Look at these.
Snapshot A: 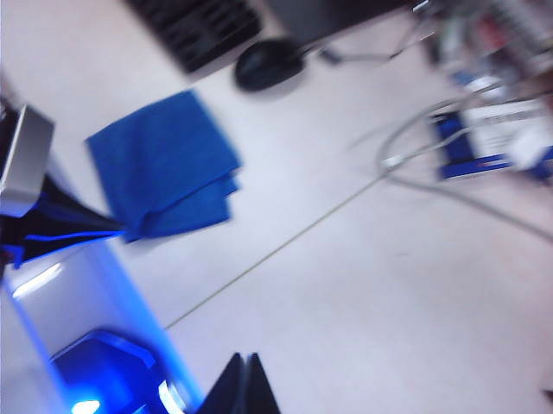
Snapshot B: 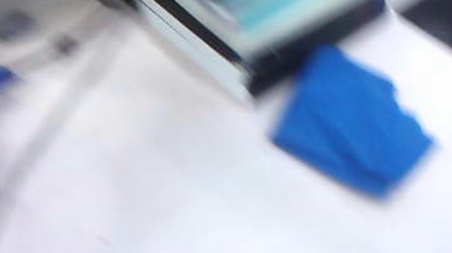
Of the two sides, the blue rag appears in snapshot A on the left.
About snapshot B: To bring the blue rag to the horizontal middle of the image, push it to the left.
